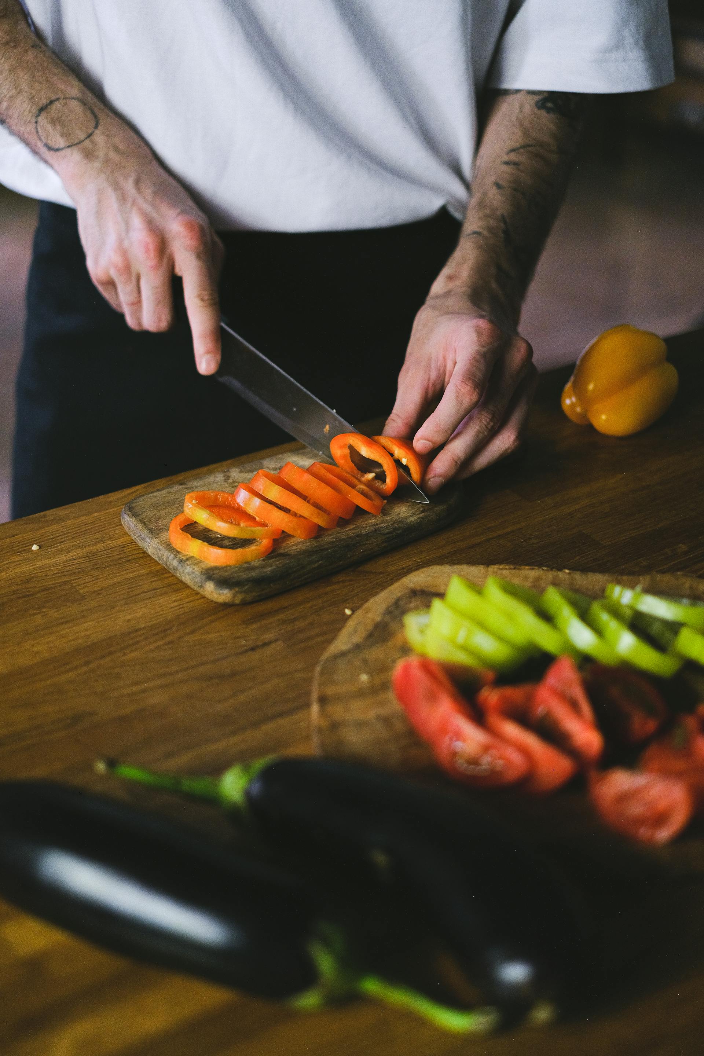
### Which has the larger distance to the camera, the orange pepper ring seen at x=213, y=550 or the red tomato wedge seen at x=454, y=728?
orange pepper ring

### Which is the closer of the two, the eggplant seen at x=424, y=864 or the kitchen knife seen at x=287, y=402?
eggplant

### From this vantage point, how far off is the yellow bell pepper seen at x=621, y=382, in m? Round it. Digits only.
1.02

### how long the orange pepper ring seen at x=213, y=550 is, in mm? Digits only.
62

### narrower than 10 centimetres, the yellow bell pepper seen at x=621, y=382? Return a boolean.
True

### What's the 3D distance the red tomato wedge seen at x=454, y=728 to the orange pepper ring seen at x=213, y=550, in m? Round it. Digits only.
0.24

